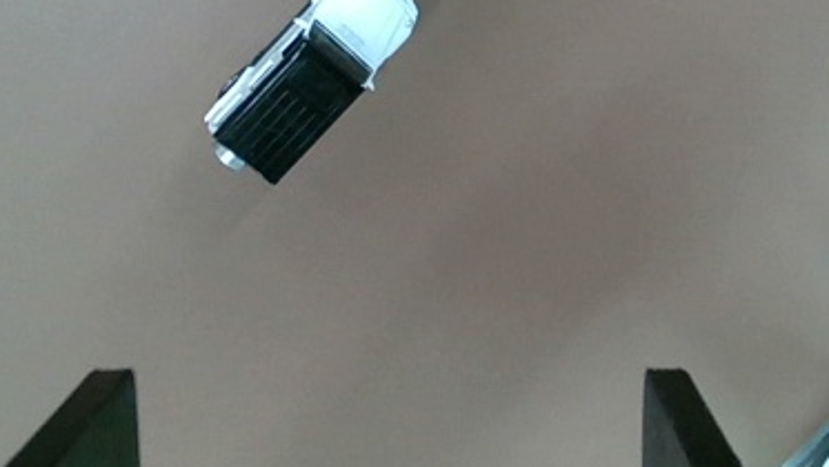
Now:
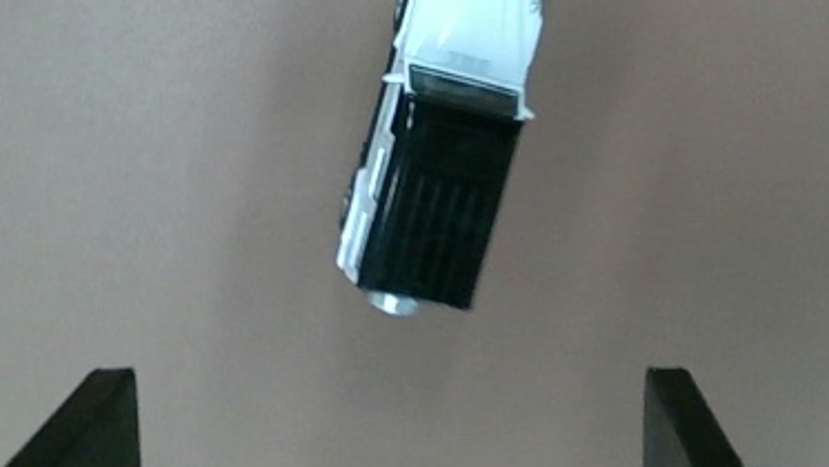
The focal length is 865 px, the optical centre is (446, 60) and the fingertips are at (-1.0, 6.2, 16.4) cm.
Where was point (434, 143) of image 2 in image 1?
[305, 74]
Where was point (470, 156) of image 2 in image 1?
[322, 93]
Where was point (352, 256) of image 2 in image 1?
[217, 117]
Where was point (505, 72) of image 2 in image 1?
[370, 53]
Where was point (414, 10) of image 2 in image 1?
out of view
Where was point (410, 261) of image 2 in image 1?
[253, 137]
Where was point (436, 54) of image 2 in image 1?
[334, 21]
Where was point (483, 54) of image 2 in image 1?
[362, 36]
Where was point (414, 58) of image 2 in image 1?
[319, 17]
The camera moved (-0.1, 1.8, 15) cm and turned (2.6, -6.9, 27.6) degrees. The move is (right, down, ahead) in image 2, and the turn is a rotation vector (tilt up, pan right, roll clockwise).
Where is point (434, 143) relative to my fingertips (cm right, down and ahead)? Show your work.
Match in image 1: (305, 74)
Lens distortion: small
Without the rotation = (305, 74) rotated by (-2.6, 6.9, -27.6) degrees = (438, 150)
Parallax in y = 150 - 143 = 7 px, too small to triangulate
Depth ≈ 30.0 cm
Right of the camera = (x - centre x) · depth / focal length = (434 - 446) · 30.0 / 865 = -0.4 cm
Down from the camera = (y - centre y) · depth / focal length = (143 - 60) · 30.0 / 865 = 2.9 cm
From the fingertips = (right, down, depth) - fingertips = (-0.4, 2.9, 30.0) - (-1.0, 6.2, 16.4) = (0.6, -3.3, 13.6) cm
Between the fingers? no
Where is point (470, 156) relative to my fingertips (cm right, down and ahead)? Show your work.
Match in image 1: (322, 93)
Lens distortion: small
Without the rotation = (322, 93) rotated by (-2.6, 6.9, -27.6) degrees = (461, 159)
Parallax in x = 461 - 470 = -9 px, too small to triangulate
Depth ≈ 30.4 cm
Right of the camera = (x - centre x) · depth / focal length = (470 - 446) · 30.4 / 865 = 0.8 cm
Down from the camera = (y - centre y) · depth / focal length = (156 - 60) · 30.4 / 865 = 3.4 cm
From the fingertips = (right, down, depth) - fingertips = (0.8, 3.4, 30.4) - (-1.0, 6.2, 16.4) = (1.8, -2.8, 14.0) cm
Between the fingers? no
